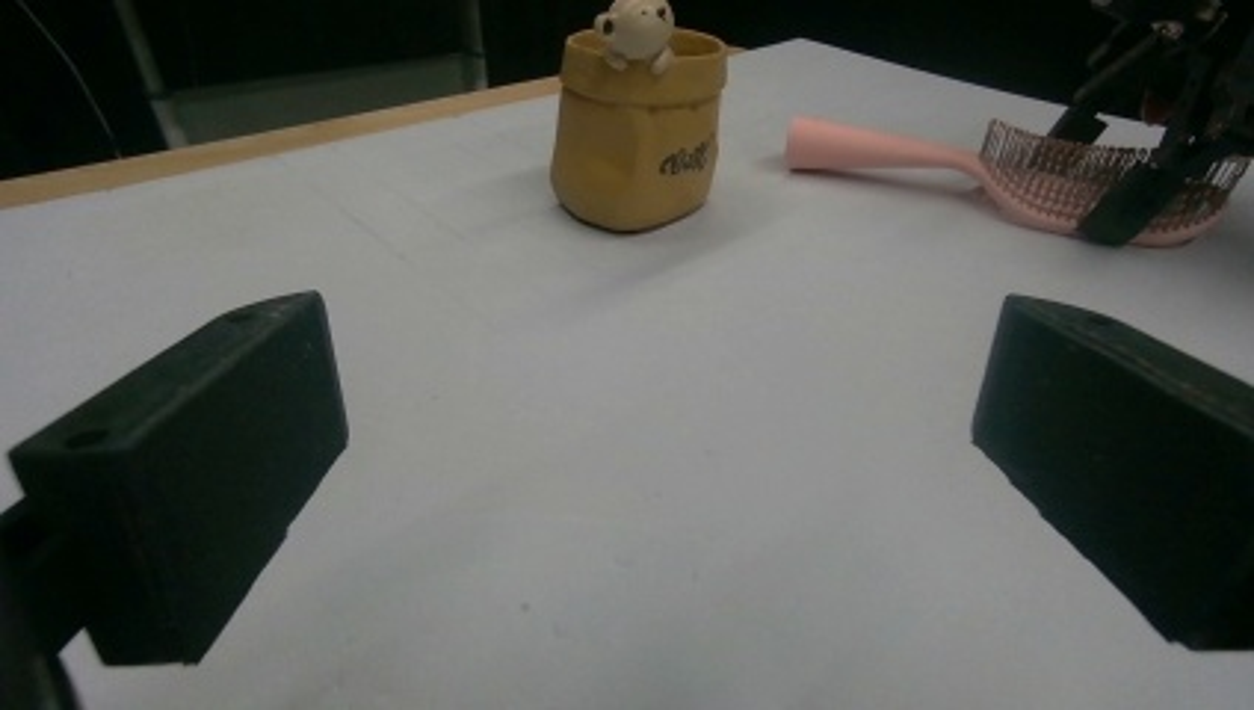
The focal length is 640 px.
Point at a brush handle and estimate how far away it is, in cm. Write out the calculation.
Position in the image: (829, 146)
Edges: (787, 143), (970, 152)
Size in the image = sqrt((970 - 787)**2 + (152 - 143)**2) = 183 px
True size ~ 9.8 cm
Distance = focal length * true size / size in the image = 640 * 9.8 / 183 = 34.3 cm
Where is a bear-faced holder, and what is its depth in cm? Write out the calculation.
Position in the image: (637, 113)
Edges: (627, 233), (644, 62)
Size in the image = sqrt((644 - 627)**2 + (233 - 62)**2) = 172 px
True size ~ 7.4 cm
Distance = focal length * true size / size in the image = 640 * 7.4 / 172 = 27.5 cm
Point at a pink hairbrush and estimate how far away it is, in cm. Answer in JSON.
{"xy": [1048, 176], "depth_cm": 33.4}
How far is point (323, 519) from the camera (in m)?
0.17
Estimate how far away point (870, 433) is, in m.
0.21
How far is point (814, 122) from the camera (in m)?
0.36
